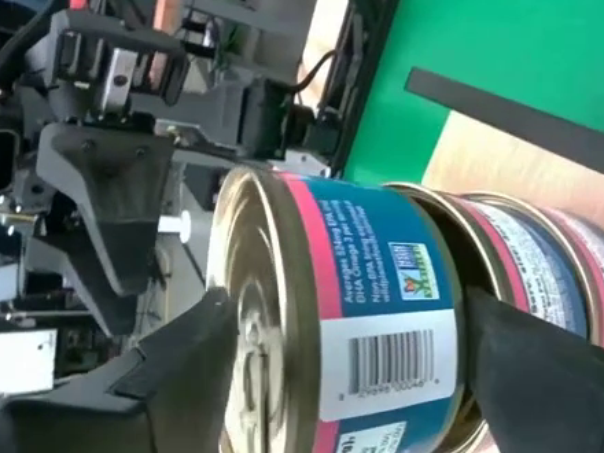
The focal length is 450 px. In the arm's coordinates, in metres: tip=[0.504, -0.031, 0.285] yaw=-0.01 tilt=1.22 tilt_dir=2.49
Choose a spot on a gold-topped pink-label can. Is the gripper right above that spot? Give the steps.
Gold-topped pink-label can: at (342, 313)
Going straight down, the gripper lands at: (345, 312)
Offset right in the picture ≈ 0.017 m
Offset up in the picture ≈ -0.002 m
Picture right, in the arm's axes = (cos(yaw), sin(yaw)) = (cos(-0.01), sin(-0.01)) = (1.000, -0.010)
Picture up, in the arm's axes = (-sin(yaw), cos(yaw)) = (0.010, 1.000)
Move = offset right × picture right + offset up × picture up = 0.017 × (1.000, -0.010) + (-0.002) × (0.010, 1.000) = (0.017, -0.002) m
New position = tip + move = (0.504, -0.031) + (0.017, -0.002) = (0.521, -0.033) m
Distance to move = √(0.017² + (-0.002)²) = 0.017 m
Lined up (within 0.02 m)? 0.017 < 0.02, so yes
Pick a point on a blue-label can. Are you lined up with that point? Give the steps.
Blue-label can: at (562, 277)
Going straight down, the gripper lands at: (345, 312)
Offset right in the picture ≈ 0.017 m
Offset up in the picture ≈ 0.010 m
Picture right, in the arm's axes = (cos(yaw), sin(yaw)) = (cos(-0.01), sin(-0.01)) = (1.000, -0.010)
Picture up, in the arm's axes = (-sin(yaw), cos(yaw)) = (0.010, 1.000)
Move = offset right × picture right + offset up × picture up = 0.017 × (1.000, -0.010) + 0.010 × (0.010, 1.000) = (0.017, 0.010) m
New position = tip + move = (0.504, -0.031) + (0.017, 0.010) = (0.521, -0.021) m
Distance to move = √(0.017² + 0.010²) = 0.01972 m
Lined up (within 0.02 m)? 0.01972 < 0.02, so yes
